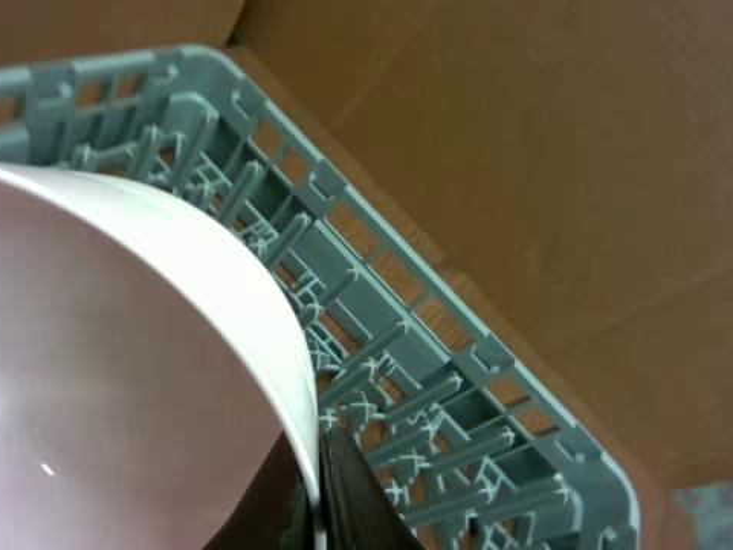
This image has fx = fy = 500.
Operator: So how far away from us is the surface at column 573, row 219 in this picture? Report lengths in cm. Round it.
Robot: About 53 centimeters.
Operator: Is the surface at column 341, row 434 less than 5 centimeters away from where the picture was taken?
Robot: No.
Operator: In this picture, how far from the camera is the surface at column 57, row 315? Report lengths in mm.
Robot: About 124 millimeters.
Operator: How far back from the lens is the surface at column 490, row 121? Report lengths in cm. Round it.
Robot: About 53 centimeters.
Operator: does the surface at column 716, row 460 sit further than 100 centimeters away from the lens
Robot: No.
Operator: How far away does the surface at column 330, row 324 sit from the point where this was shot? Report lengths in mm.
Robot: About 432 millimeters.
